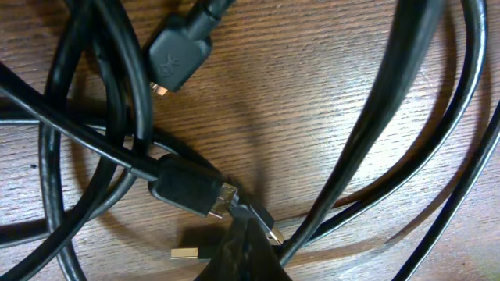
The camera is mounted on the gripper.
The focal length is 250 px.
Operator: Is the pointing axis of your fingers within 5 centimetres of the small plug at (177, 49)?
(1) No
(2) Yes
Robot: (1) No
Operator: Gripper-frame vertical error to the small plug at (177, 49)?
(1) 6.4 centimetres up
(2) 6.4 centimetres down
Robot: (1) 6.4 centimetres up
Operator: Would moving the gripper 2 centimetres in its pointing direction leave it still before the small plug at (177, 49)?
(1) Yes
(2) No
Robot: (2) No
